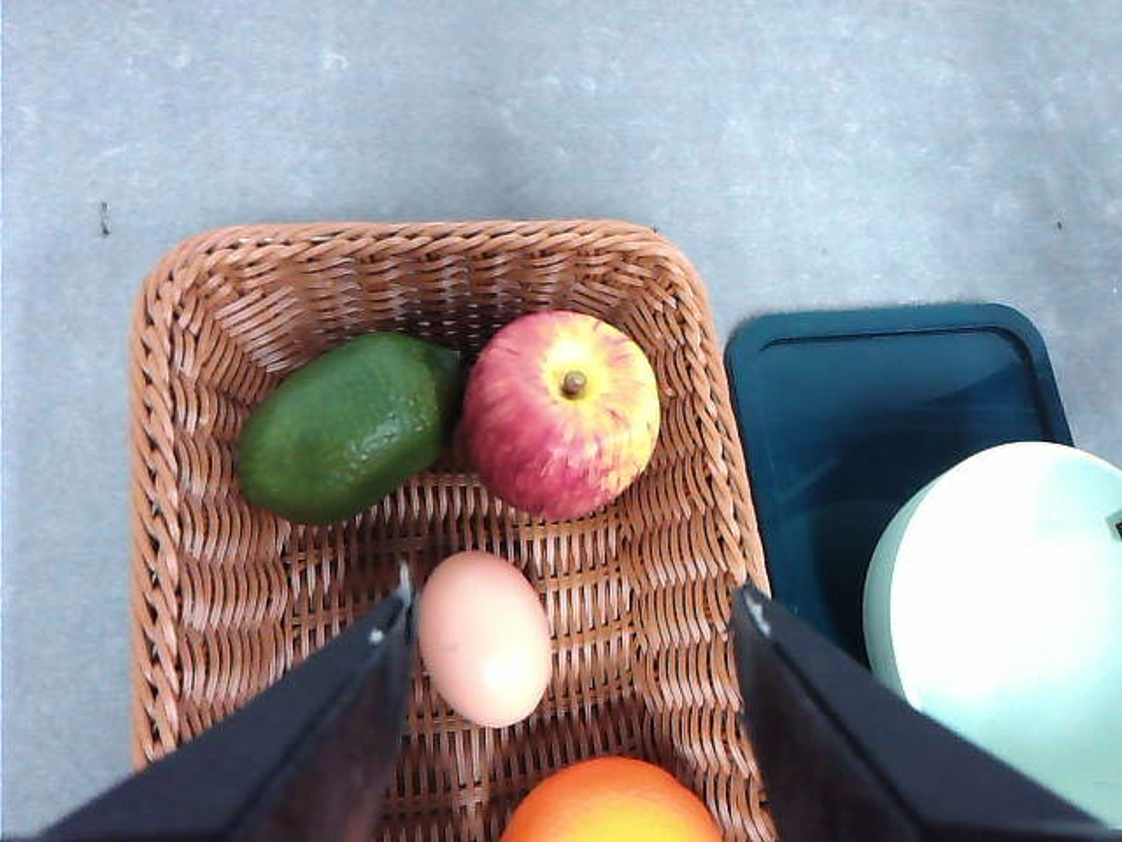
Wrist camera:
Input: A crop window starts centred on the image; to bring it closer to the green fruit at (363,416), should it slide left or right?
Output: left
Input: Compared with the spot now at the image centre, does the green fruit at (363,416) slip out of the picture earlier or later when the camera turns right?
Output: earlier
